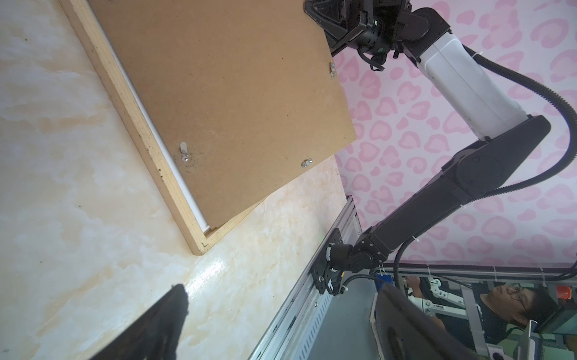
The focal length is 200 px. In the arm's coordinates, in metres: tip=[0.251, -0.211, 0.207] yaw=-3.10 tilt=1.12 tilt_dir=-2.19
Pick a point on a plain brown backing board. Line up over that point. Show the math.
Plain brown backing board: at (227, 64)
Where the gripper would land: (126, 272)
Gap right in the image ≈ 0.039 m
Gap up in the image ≈ 0.236 m
Image right, in the arm's axes = (cos(yaw), sin(yaw)) = (cos(-3.10), sin(-3.10)) = (-0.999, -0.042)
Image up, in the arm's axes = (-sin(yaw), cos(yaw)) = (0.042, -0.999)
Move = gap right × image right + gap up × image up = 0.039 × (-0.999, -0.042) + 0.236 × (0.042, -0.999) = (-0.029, -0.237) m
Goal = tip + move = (0.251, -0.211) + (-0.029, -0.237) = (0.222, -0.448) m
Length of the move = √((-0.029)² + (-0.237)²) = 0.239 m
Lined up already (within 0.02 m)? 0.239 ≥ 0.02, so no
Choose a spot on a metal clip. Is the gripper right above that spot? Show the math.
Metal clip: at (183, 144)
Where the gripper would land: (126, 272)
Gap right in the image ≈ 0.025 m
Gap up in the image ≈ 0.140 m
Image right, in the arm's axes = (cos(yaw), sin(yaw)) = (cos(-3.10), sin(-3.10)) = (-0.999, -0.042)
Image up, in the arm's axes = (-sin(yaw), cos(yaw)) = (0.042, -0.999)
Move = gap right × image right + gap up × image up = 0.025 × (-0.999, -0.042) + 0.140 × (0.042, -0.999) = (-0.019, -0.141) m
Goal = tip + move = (0.251, -0.211) + (-0.019, -0.141) = (0.232, -0.352) m
Length of the move = √((-0.019)² + (-0.141)²) = 0.142 m
Lined up (within 0.02 m)? 0.142 ≥ 0.02, so no
